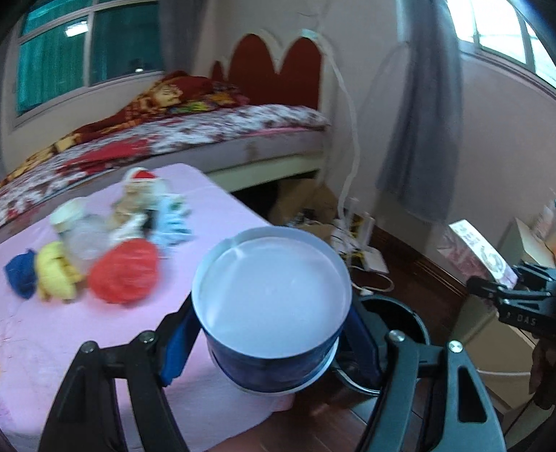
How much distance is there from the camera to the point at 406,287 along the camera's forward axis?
0.791 metres

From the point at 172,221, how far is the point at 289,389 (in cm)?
25.0

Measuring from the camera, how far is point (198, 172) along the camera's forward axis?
51.3cm

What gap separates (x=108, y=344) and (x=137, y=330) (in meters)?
0.039

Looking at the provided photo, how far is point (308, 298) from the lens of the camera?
86mm

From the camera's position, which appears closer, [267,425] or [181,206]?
[181,206]

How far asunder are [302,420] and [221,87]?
70.55 inches

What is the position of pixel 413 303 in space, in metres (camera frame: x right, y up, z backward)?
(0.540, -0.298, -0.721)

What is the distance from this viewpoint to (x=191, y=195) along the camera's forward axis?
40.4cm

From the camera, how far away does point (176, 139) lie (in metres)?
0.593

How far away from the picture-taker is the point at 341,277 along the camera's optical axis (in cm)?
9.2

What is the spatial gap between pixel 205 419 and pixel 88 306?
20.0 centimetres

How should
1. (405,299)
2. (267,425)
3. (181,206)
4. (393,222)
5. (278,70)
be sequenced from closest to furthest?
(181,206) < (267,425) < (405,299) < (393,222) < (278,70)

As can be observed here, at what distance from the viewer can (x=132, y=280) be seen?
0.578 ft

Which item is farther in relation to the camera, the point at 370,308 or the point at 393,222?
the point at 393,222

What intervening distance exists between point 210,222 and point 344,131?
2.926 feet

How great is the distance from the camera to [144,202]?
0.258 m

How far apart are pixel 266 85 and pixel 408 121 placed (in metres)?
0.932

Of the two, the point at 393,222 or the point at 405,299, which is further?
the point at 393,222

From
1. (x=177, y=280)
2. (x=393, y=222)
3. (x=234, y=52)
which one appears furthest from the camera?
(x=234, y=52)

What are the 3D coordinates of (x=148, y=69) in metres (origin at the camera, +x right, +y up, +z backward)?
(-1.178, 1.477, -1.405)

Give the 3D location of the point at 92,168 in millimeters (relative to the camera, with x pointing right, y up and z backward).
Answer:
(-525, 171, -450)

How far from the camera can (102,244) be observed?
0.636 ft
